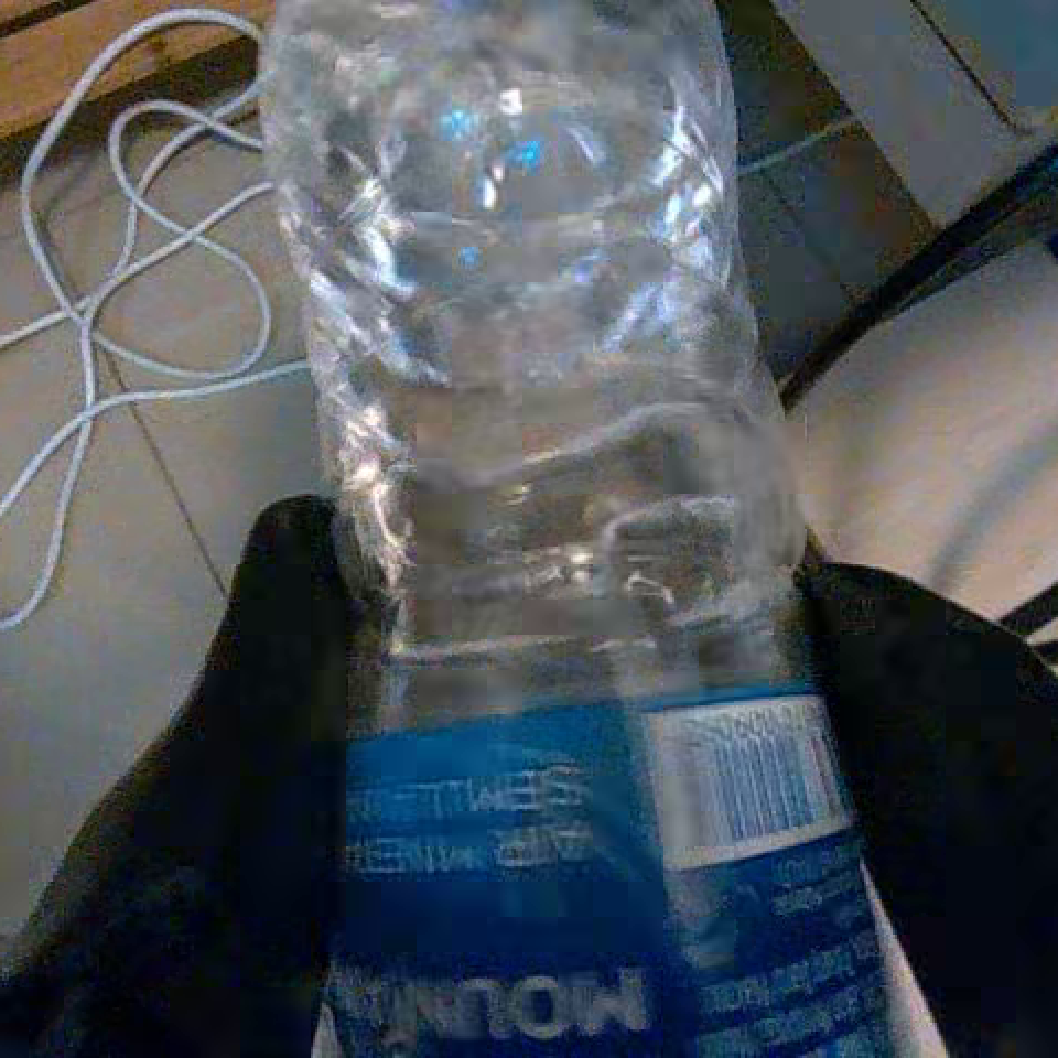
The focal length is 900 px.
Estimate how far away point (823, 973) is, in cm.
6.6
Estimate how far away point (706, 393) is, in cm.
8.3
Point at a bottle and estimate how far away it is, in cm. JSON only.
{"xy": [602, 849], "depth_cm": 6.3}
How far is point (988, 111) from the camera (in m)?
0.375
